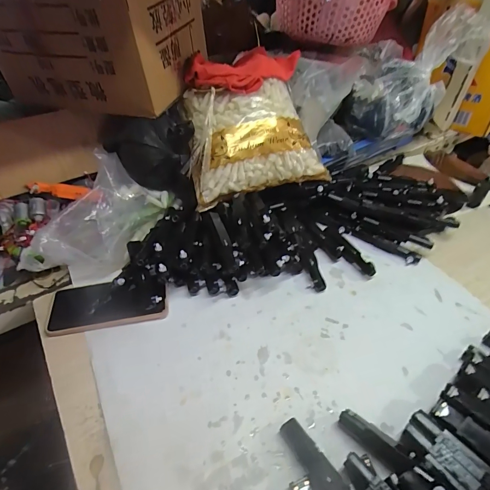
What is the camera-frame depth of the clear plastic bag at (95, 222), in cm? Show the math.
Opposite edges: (113, 153), (28, 270)
Physical span across the view ≈ 23.3 cm
Span in the image = √((113 − 28)² + (270 − 153)²) = 145 px
Focal length ≈ 340 px
Distance = focal length × physical span / span in the image = 340 × 23.3 / 145 = 54.6 cm
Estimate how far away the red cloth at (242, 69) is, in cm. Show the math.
Opposite edges: (183, 76), (296, 65)
Physical span across the view ≈ 20.7 cm
Span in the image = √((296 − 183)² + (76 − 65)²) = 114 px
Distance = focal length × physical span / span in the image = 340 × 20.7 / 114 = 61.7 cm
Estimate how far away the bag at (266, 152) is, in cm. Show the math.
Opposite edges: (198, 207), (329, 175)
Physical span across the view ≈ 23.7 cm
Span in the image = √((329 − 198)² + (207 − 175)²) = 135 px
Distance = focal length × physical span / span in the image = 340 × 23.7 / 135 = 59.7 cm
